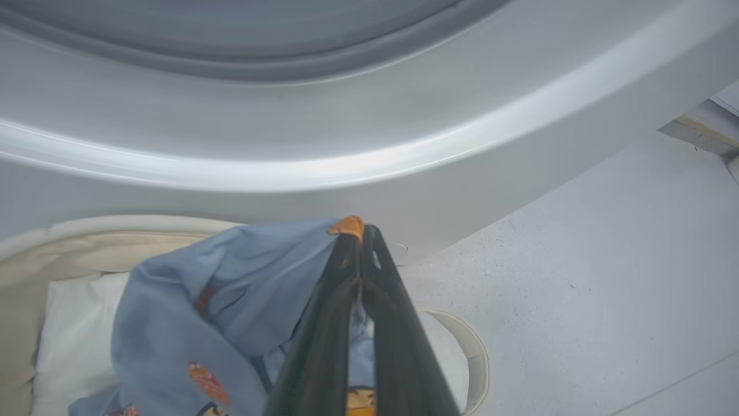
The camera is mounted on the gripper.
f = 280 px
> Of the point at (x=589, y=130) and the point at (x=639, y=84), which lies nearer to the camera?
That's the point at (x=639, y=84).
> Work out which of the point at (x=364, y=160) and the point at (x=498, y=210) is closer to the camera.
The nearer one is the point at (x=364, y=160).
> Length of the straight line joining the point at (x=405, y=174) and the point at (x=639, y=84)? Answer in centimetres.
About 12.7 cm apart.
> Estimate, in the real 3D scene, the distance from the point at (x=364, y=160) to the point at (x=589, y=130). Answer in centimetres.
Roughly 13.1 cm in a straight line.
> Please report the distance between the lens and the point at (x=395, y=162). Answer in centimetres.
Close to 18.1 cm.
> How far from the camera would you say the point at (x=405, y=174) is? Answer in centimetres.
Maybe 18.2 cm.
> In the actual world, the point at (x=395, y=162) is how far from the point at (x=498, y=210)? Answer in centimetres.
It's about 10.2 cm.
